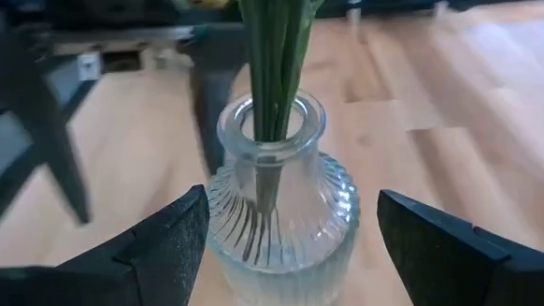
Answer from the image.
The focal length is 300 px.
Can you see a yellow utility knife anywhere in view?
No, there isn't one.
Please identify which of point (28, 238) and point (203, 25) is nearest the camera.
point (203, 25)
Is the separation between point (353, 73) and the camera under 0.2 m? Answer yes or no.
no
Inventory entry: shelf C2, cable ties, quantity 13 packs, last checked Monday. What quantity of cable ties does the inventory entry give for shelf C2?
The entry lists 13 packs of cable ties.
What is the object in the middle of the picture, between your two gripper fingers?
It is a clear, ribbed glass vase with green stems in it.
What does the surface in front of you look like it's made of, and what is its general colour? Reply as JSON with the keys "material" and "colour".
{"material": "wood", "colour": "light brown"}
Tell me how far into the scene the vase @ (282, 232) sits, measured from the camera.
~0.108 m
